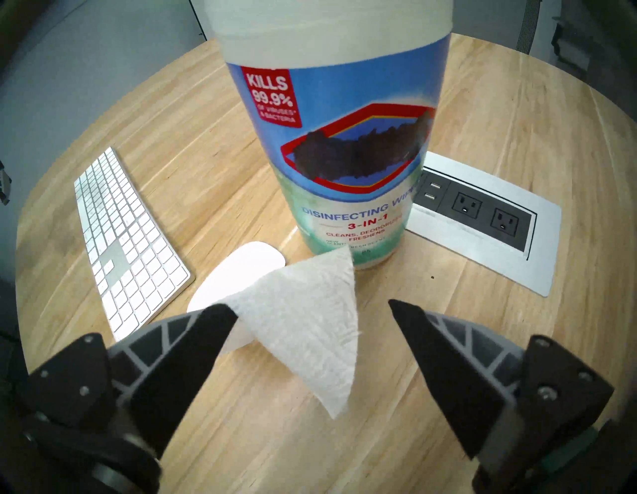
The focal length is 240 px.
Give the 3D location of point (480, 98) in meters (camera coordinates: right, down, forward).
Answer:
(0.264, -0.227, 0.339)

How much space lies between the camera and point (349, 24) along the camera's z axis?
0.064 m

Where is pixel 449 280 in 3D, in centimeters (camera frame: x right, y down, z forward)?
(12.3, 3.7, 21.3)

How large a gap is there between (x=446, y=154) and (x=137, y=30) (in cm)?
215.6

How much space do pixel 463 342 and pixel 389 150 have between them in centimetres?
8.4

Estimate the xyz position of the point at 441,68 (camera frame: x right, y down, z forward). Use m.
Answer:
(0.053, -0.072, 0.089)

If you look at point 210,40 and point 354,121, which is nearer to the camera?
point 354,121

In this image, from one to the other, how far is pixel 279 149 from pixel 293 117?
0.080 ft

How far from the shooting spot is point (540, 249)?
0.210m

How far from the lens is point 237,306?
0.382 ft

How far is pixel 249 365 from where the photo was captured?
0.203 m

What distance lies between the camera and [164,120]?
0.451m

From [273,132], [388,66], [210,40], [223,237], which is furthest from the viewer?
[210,40]

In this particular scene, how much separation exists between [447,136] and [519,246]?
0.174 metres

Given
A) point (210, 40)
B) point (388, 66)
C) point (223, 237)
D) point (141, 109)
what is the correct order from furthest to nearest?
point (210, 40)
point (141, 109)
point (223, 237)
point (388, 66)

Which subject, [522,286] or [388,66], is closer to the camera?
[388,66]

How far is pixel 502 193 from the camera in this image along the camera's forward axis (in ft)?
0.815

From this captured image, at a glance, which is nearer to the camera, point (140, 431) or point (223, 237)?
point (140, 431)

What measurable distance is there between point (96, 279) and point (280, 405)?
0.924 feet

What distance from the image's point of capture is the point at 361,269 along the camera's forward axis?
0.226 metres

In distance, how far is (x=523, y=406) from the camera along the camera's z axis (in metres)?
0.043

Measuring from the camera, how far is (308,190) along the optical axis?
13.4 cm

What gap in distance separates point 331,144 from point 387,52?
0.040 meters
